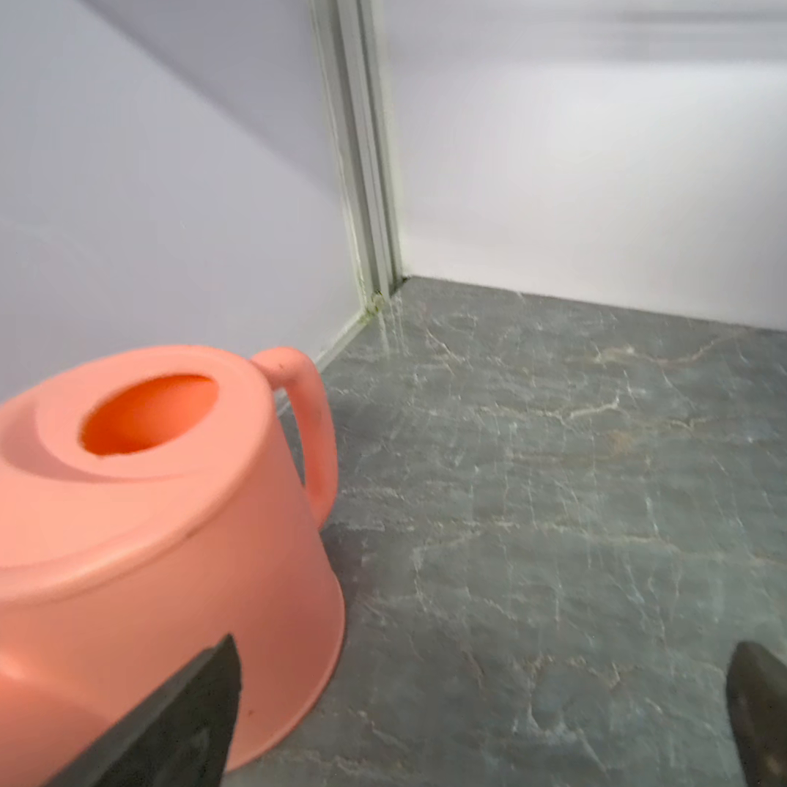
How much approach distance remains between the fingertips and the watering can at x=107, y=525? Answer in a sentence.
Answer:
The along-axis distance from the fingertips to the watering can at x=107, y=525 works out to 3.3 centimeters.
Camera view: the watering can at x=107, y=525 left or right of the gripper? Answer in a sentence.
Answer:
Aligning the TCP with the watering can at x=107, y=525 requires a shift to the left.
